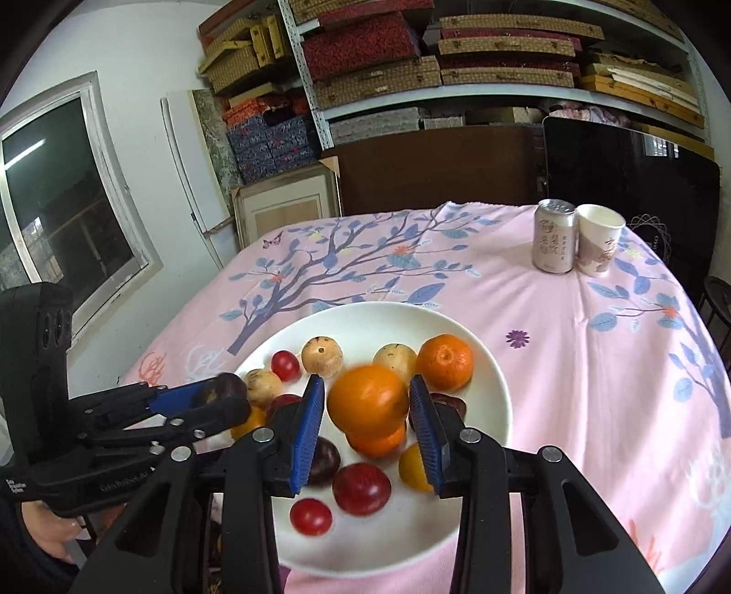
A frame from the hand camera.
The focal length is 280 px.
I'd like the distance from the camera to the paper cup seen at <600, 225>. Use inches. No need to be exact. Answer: 10 inches
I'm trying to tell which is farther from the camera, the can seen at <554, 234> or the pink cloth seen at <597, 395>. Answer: the can
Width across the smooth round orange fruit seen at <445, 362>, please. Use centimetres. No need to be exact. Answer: 5 centimetres
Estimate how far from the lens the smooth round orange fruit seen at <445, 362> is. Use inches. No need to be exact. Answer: 8 inches
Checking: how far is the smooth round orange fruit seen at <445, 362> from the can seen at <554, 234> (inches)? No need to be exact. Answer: 9 inches
